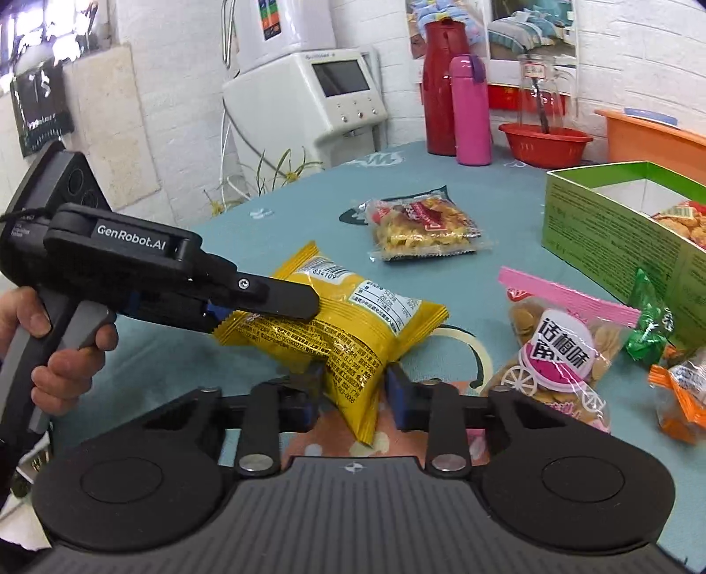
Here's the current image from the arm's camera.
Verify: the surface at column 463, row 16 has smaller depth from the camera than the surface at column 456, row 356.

no

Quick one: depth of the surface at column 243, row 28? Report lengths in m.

0.661 m

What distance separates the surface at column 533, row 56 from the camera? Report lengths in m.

0.436 m

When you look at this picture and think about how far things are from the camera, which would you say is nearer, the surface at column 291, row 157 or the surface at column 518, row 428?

the surface at column 518, row 428

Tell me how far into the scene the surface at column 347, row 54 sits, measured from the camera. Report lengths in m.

0.683 m

